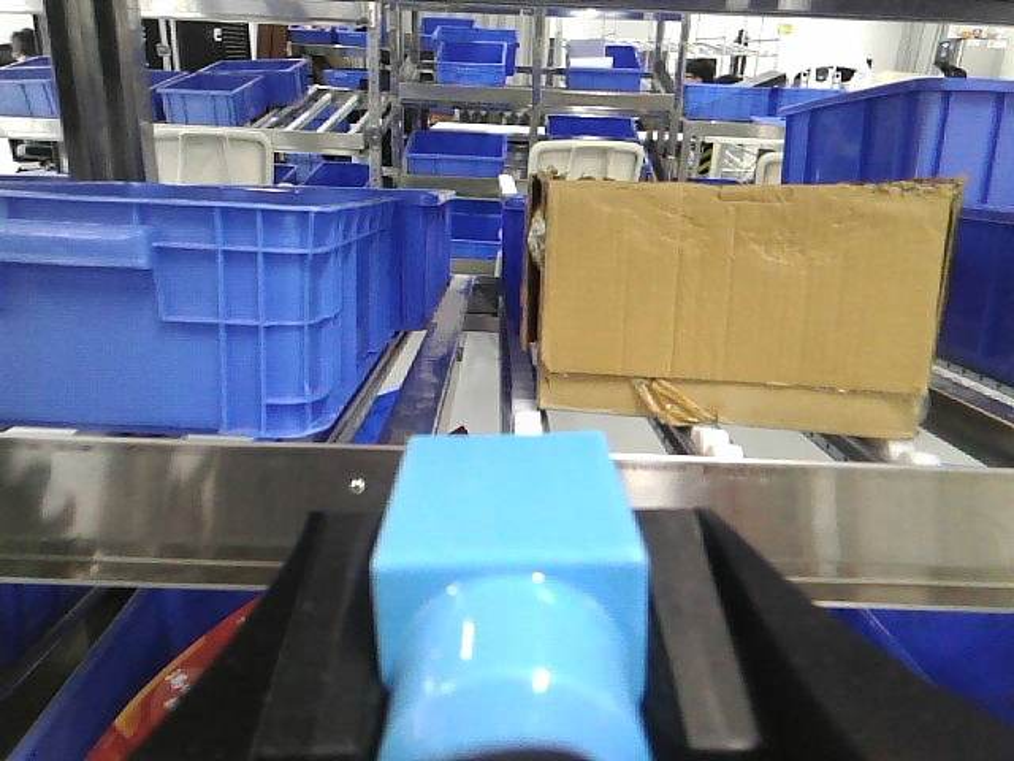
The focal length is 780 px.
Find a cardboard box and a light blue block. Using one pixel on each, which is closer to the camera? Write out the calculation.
Cardboard box: at (737, 292), depth ≈ 59.3 cm
Light blue block: at (510, 541), depth ≈ 8.6 cm
Depths: 8.6 < 59.3
Closer: light blue block
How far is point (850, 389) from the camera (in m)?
0.613
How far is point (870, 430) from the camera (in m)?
0.612
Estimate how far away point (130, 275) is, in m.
0.514
